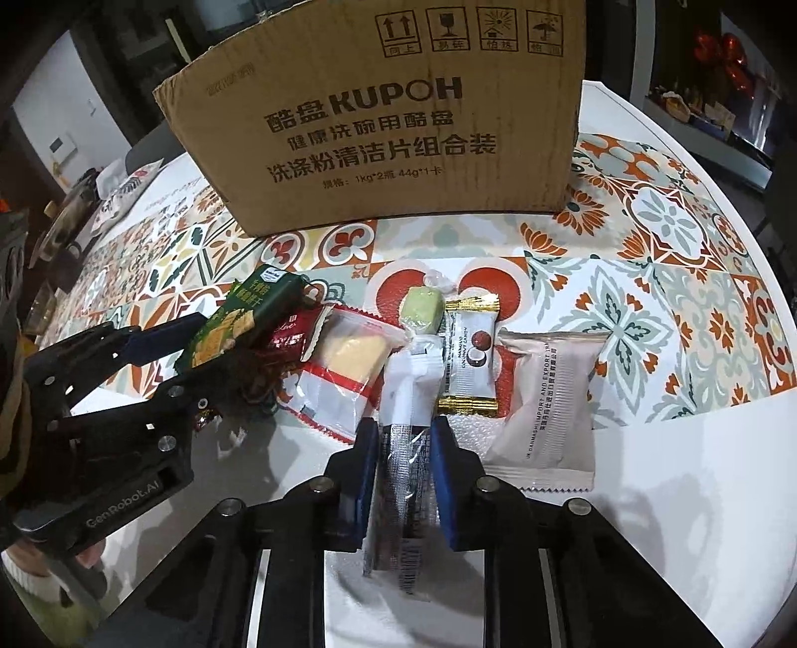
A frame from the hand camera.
> Listing the green sweet and the pale pink pouch by position from left to right, someone accidentally reversed the order. Which ended up last, the pale pink pouch or the green sweet?
The green sweet.
> Camera's view: is leftward or rightward the way to push the pale pink pouch so it ends up touching the red packet @ (294,334)?
Leftward.
> Is it false or true that the red packet @ (294,334) lies on the side of the green sweet opposite the right?
True.
